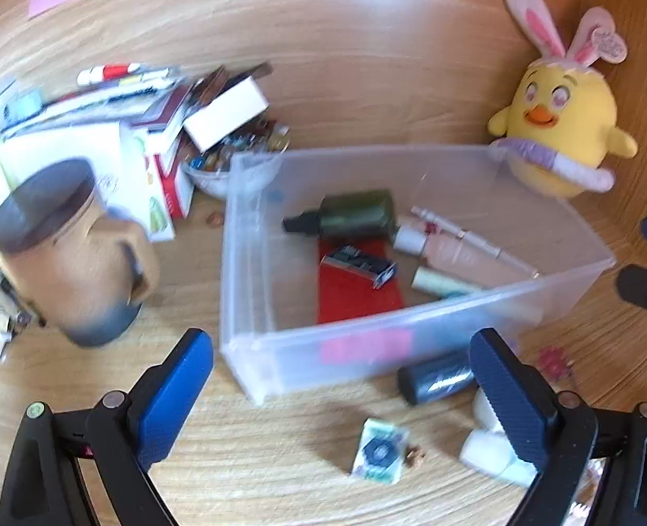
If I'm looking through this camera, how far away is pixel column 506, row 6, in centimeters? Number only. 25.6
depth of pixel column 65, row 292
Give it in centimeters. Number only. 15.4
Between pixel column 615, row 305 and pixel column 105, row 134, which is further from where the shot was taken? pixel column 615, row 305
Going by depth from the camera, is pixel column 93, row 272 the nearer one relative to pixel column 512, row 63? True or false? True
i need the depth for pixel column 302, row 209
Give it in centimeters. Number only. 28.2
